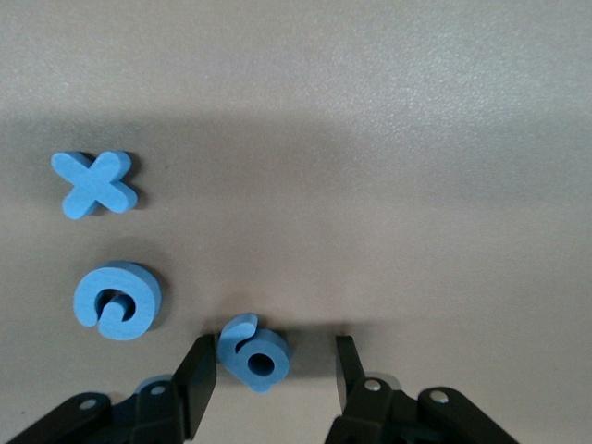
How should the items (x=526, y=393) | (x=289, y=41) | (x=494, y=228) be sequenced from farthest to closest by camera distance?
(x=526, y=393), (x=494, y=228), (x=289, y=41)

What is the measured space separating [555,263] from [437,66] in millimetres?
97

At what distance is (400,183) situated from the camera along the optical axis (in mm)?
139

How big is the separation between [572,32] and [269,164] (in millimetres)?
118

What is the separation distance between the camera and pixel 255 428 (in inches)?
6.60

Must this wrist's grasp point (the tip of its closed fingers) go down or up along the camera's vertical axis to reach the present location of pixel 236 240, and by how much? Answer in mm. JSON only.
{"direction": "up", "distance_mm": 53}

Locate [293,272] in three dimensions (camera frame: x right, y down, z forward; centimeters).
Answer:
(-0.2, 2.0, 14.7)

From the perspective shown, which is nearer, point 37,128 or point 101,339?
point 37,128

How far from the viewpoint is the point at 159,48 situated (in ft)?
0.405

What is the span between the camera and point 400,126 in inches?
5.25

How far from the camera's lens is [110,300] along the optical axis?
0.147 metres

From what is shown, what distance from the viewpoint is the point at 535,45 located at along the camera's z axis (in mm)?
128

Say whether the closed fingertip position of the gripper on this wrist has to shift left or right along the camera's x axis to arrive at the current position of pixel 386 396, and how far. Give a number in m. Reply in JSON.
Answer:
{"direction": "right", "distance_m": 0.038}

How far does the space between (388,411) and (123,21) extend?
15.1 cm

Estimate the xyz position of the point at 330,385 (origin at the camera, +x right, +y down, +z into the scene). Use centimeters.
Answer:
(1.5, 7.4, 16.3)

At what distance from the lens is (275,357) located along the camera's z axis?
147 mm

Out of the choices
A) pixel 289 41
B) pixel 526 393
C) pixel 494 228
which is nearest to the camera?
pixel 289 41

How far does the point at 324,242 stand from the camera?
0.473 ft

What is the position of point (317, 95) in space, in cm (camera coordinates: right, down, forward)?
(0.7, -4.6, 12.9)

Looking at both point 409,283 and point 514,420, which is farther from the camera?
point 514,420

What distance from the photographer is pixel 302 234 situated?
0.470ft

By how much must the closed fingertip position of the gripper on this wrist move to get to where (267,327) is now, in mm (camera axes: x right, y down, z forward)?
(-2, -15, -10)

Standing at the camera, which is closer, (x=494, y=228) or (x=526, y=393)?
(x=494, y=228)

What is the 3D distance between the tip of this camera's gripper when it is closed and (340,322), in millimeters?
35

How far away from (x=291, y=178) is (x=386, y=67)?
2.05 inches

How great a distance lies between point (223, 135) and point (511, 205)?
0.117 metres

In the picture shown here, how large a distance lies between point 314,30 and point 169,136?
0.064 meters
